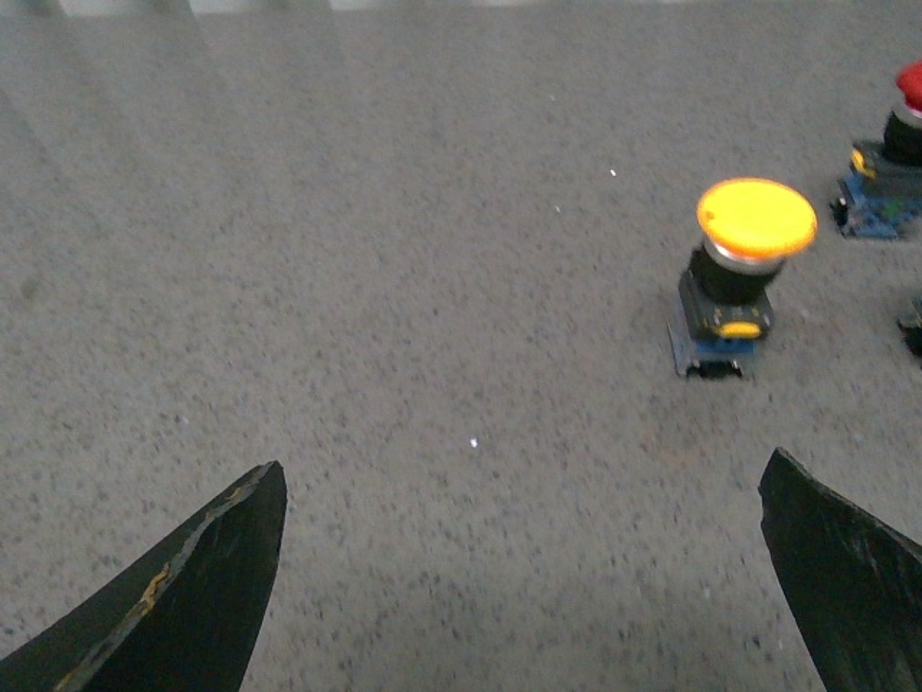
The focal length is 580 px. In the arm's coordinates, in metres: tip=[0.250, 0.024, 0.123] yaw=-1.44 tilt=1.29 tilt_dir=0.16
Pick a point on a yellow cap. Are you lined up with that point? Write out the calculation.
Yellow cap: at (759, 219)
Spot straight below the gripper: (507, 654)
Offset right in the picture ≈ 0.093 m
Offset up in the picture ≈ 0.118 m
Picture right, in the arm's axes = (cos(yaw), sin(yaw)) = (cos(-1.44), sin(-1.44)) = (0.130, -0.991)
Picture up, in the arm's axes = (-sin(yaw), cos(yaw)) = (0.991, 0.130)
Move = offset right * picture right + offset up * picture up = 0.093 * (0.130, -0.991) + 0.118 * (0.991, 0.130) = (0.129, -0.077) m
Goal = tip + move = (0.250, 0.024) + (0.129, -0.077) = (0.379, -0.053) m
Length of the move = sqrt(0.129^2 + (-0.077)^2) = 0.150 m
Lined up (within 0.02 m)? 0.150 >= 0.02, so no
